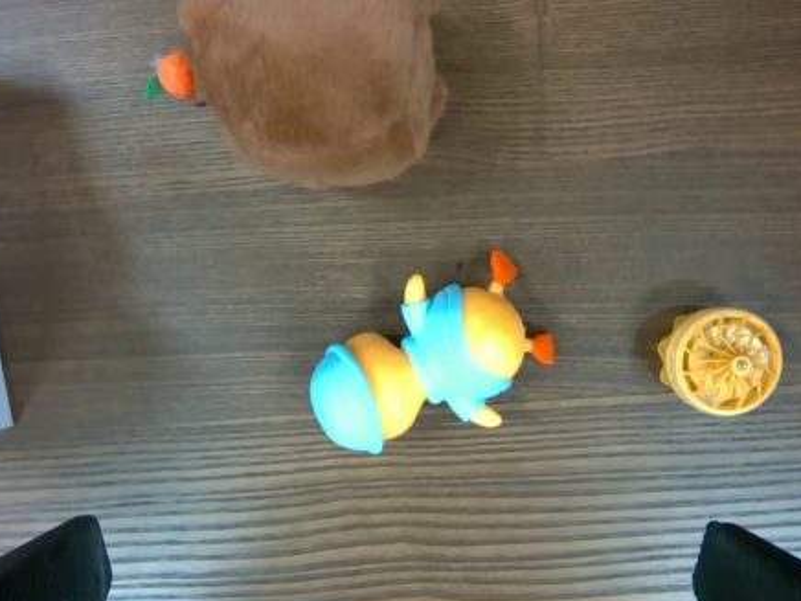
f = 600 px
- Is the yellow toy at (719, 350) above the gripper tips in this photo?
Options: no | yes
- yes
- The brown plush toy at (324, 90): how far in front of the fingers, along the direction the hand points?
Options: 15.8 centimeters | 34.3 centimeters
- 15.8 centimeters
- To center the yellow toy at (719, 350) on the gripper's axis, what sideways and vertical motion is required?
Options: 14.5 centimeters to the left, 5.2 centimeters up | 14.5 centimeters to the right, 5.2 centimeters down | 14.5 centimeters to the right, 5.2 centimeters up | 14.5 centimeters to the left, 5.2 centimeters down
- 14.5 centimeters to the right, 5.2 centimeters down
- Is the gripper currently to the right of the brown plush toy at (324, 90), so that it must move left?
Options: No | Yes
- Yes
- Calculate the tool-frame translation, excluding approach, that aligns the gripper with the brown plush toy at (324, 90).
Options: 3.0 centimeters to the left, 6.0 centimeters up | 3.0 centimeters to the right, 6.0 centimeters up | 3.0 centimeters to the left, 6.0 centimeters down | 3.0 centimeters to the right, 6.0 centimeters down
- 3.0 centimeters to the left, 6.0 centimeters up
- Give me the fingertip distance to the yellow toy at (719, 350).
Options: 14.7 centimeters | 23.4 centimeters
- 23.4 centimeters
